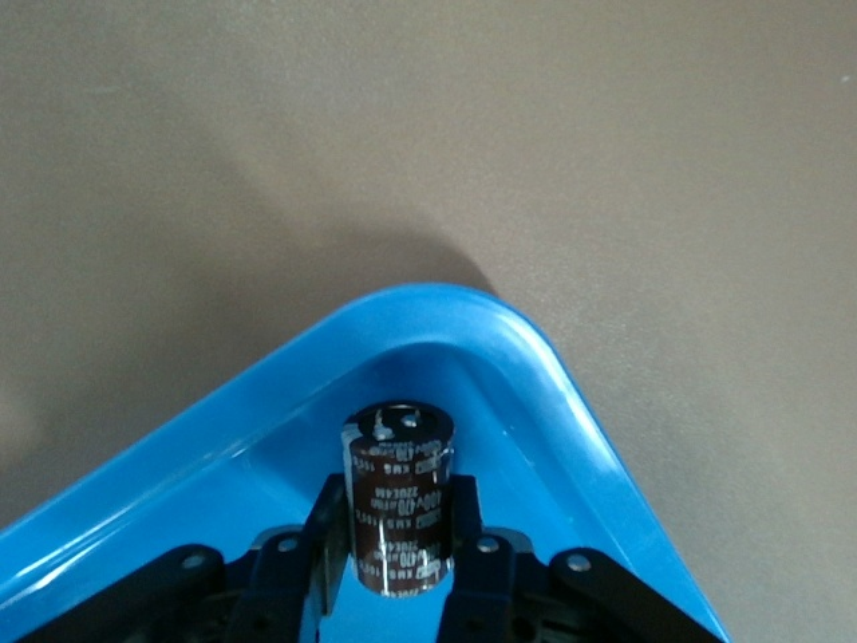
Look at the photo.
From end to end, how long is the capacitor, in millimetres?
52 mm
From this photo, how wide is the capacitor, in millimetres?
27 mm
What is the Euclidean distance between the blue tray at pixel (537,362) and the capacitor at pixel (397,498), in millimetres?
49 mm
